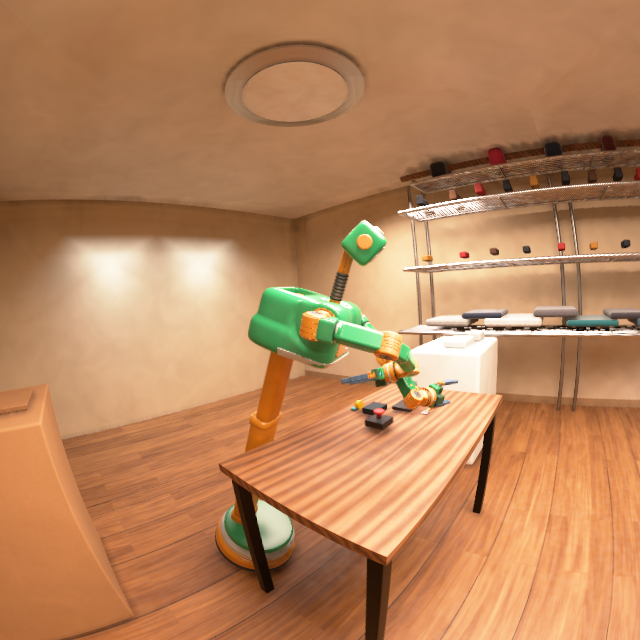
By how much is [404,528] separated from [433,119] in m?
2.635

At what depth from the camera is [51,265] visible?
2471mm

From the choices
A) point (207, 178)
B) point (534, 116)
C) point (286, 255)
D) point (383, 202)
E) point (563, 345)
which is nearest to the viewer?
point (534, 116)

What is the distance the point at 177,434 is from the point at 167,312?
151.5 cm

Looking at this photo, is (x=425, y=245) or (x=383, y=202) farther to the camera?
(x=383, y=202)

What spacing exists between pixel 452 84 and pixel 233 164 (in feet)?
6.923

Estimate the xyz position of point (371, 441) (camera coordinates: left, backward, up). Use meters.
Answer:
(-0.198, -1.126, -0.468)

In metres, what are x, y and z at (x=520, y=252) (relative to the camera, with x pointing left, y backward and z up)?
(-2.183, -2.852, 0.735)

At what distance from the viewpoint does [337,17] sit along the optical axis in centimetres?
100.7

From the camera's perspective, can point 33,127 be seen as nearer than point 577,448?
Yes

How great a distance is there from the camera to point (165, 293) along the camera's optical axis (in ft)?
11.645

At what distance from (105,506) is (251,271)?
364.2cm

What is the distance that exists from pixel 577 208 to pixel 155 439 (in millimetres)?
5033

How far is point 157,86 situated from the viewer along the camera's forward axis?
1337 millimetres

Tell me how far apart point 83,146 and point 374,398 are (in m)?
2.834

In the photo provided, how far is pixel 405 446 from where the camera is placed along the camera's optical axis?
1.051 metres

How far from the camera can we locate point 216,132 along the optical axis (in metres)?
2.067

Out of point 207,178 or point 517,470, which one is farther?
point 207,178

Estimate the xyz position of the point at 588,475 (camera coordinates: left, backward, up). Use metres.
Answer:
(-1.868, -1.397, -1.082)

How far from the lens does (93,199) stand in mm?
2772

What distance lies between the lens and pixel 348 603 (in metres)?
0.958

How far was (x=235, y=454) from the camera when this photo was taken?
8.243ft

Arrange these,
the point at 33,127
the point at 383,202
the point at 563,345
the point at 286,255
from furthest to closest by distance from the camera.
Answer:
the point at 286,255, the point at 383,202, the point at 563,345, the point at 33,127
